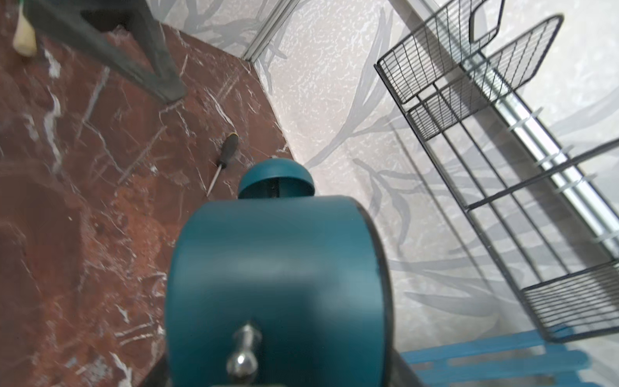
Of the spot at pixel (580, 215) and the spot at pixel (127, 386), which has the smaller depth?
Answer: the spot at pixel (127, 386)
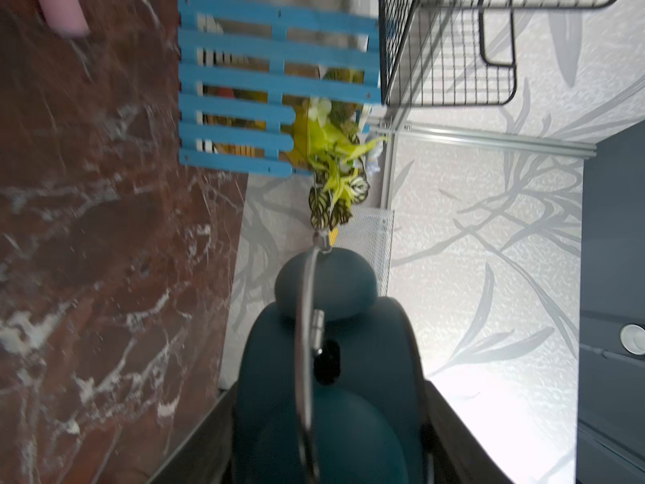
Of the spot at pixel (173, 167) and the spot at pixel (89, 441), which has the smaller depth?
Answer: the spot at pixel (89, 441)
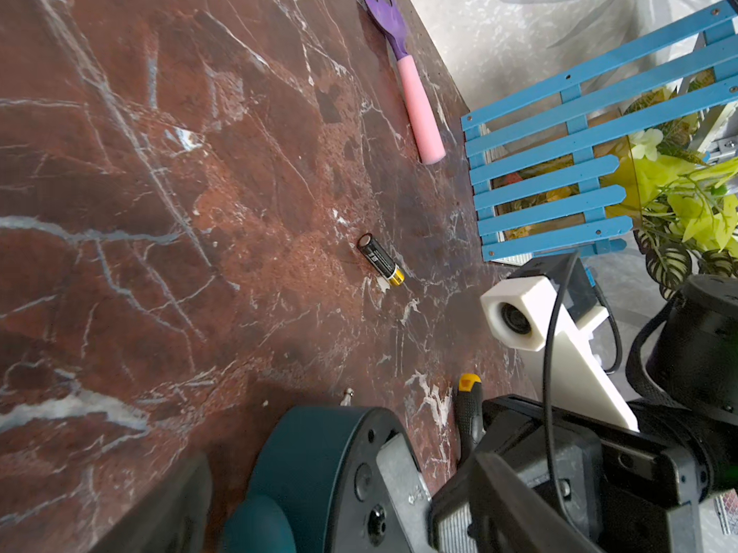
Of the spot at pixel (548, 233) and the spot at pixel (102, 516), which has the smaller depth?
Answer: the spot at pixel (102, 516)
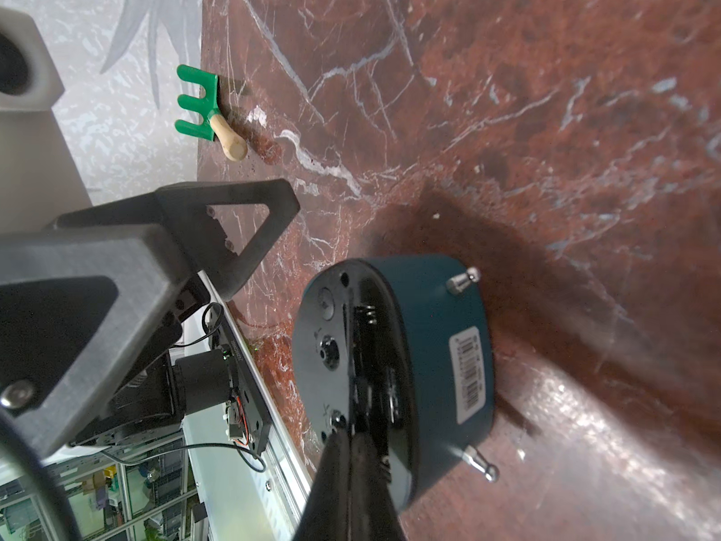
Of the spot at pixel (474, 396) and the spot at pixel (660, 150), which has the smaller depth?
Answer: the spot at pixel (660, 150)
